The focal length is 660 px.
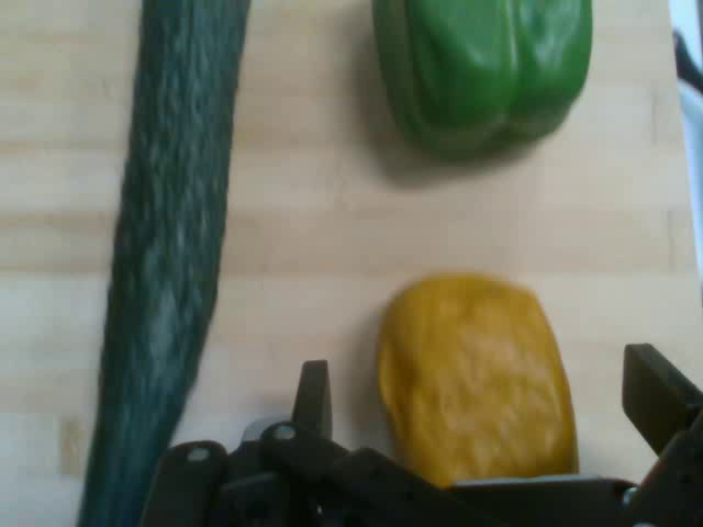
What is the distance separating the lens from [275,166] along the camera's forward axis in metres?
0.243

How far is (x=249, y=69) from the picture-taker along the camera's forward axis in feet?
0.825

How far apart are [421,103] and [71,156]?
130 millimetres

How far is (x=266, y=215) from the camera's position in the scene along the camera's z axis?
0.785 ft

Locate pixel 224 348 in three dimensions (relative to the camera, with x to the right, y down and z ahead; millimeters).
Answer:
(-44, 30, 230)

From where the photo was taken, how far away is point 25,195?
242 mm

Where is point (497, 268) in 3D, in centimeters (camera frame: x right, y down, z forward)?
(5.1, 0.2, 23.4)

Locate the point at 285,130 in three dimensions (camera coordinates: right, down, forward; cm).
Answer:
(-2.5, -4.9, 24.7)

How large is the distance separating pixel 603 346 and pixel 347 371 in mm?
88

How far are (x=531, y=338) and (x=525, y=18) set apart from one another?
92mm

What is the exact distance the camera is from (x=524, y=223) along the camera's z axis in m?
0.238

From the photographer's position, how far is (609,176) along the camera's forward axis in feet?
0.792

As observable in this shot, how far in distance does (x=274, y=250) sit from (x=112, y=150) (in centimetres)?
7.1

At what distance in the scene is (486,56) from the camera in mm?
190

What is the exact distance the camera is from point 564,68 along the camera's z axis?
0.643 feet

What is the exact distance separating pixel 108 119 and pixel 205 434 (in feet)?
0.396

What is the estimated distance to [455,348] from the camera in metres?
0.182

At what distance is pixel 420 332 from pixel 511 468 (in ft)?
0.140
